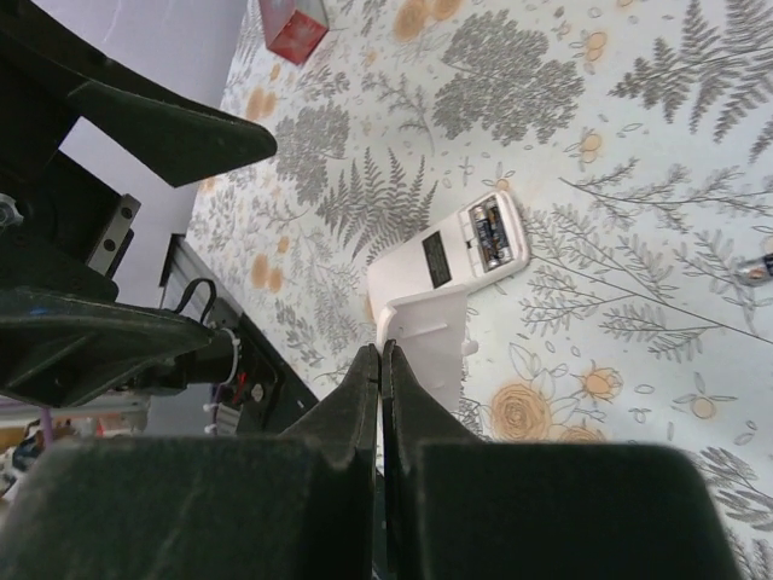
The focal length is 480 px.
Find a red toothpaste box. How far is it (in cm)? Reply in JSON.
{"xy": [294, 23], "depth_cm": 46.6}
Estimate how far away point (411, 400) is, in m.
0.10
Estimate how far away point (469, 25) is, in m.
0.34
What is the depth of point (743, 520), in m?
0.20
